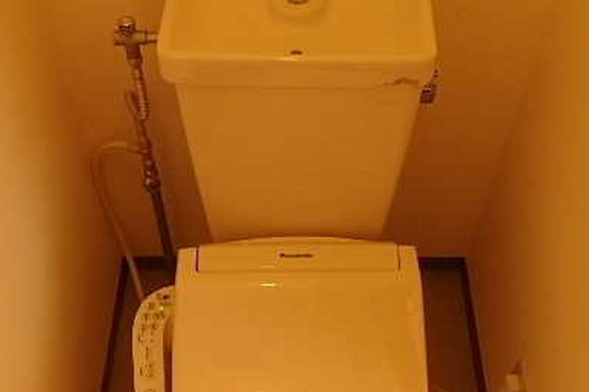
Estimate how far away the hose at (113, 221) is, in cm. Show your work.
Edges: (130, 142), (138, 302)
Physical size ≈ 29.5 cm
Apparent size = √((138 - 130)² + (302 - 142)²) = 160 px
Focal length ≈ 700 px
Distance = focal length · physical size / apparent size = 700 · 29.5 / 160 = 129.1 cm
